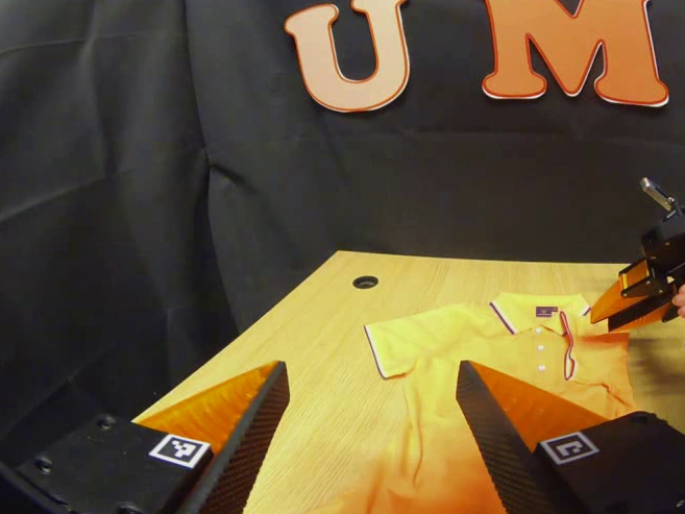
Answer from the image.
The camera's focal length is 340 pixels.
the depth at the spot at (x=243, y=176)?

Around 79.6 cm

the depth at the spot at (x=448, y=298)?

Around 60.9 cm

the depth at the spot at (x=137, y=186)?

Around 64.1 cm

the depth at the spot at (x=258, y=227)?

Around 84.2 cm

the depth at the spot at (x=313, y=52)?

Around 61.3 cm

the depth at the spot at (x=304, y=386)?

Around 46.1 cm

